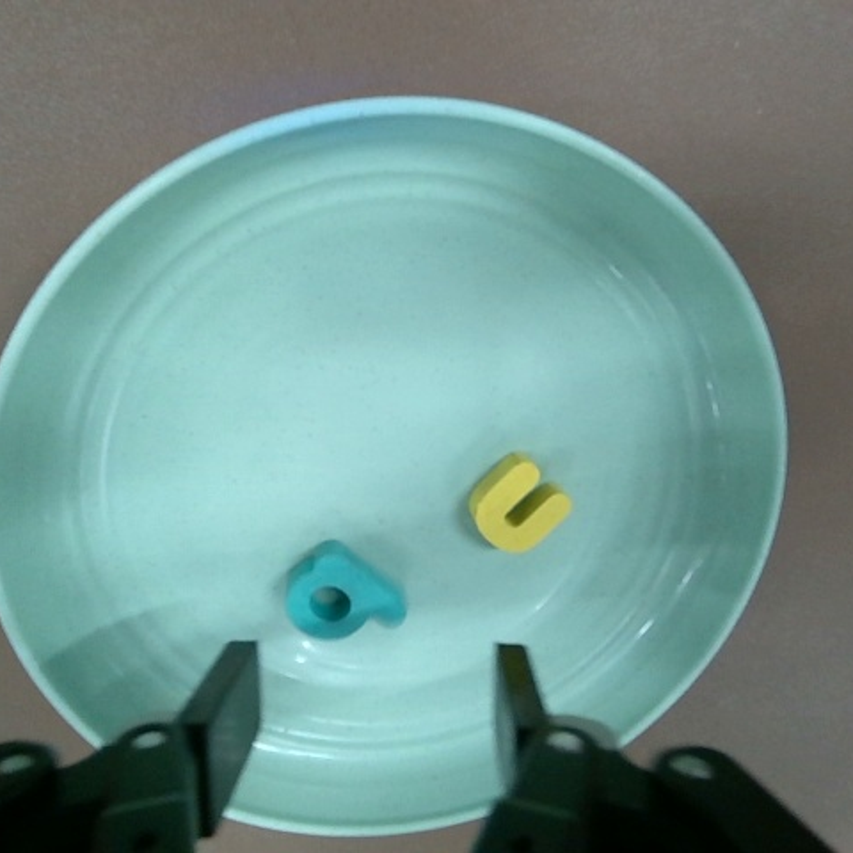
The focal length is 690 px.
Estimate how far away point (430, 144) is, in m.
0.15
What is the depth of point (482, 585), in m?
0.20
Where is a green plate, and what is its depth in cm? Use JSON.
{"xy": [102, 356], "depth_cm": 15.8}
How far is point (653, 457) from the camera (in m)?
0.19
